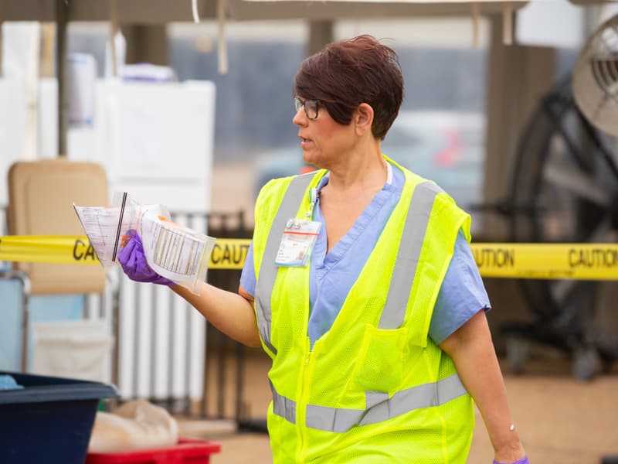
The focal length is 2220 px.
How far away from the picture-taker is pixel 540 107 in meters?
20.9

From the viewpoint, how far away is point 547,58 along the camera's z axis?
2322 cm

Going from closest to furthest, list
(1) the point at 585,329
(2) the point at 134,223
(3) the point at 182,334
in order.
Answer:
(2) the point at 134,223 → (3) the point at 182,334 → (1) the point at 585,329

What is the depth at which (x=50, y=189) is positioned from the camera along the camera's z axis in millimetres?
10641

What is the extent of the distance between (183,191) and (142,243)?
10806mm

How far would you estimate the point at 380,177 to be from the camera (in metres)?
5.63

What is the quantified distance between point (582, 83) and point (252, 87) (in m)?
12.7

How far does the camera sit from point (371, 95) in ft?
17.7

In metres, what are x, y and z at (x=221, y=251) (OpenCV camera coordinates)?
(-0.38, 0.08, 9.54)

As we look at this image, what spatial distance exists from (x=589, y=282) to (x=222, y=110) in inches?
186

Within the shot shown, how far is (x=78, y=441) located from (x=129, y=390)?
823 centimetres

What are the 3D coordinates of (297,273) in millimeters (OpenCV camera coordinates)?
(-27, 100, 5385)

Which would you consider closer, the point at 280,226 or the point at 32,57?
the point at 280,226

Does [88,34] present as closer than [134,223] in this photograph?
No

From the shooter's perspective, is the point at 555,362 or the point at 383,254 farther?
the point at 555,362

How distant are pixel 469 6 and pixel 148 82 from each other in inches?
254

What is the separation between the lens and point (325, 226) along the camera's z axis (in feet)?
18.2

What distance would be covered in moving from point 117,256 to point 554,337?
52.1 feet

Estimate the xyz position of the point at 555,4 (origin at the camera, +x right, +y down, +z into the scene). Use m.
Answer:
(2.04, -1.88, 18.34)

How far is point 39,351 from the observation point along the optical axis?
1144cm

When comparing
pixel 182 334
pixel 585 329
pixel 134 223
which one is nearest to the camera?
pixel 134 223

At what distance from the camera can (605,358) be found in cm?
2131

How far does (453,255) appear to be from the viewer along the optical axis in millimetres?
5434
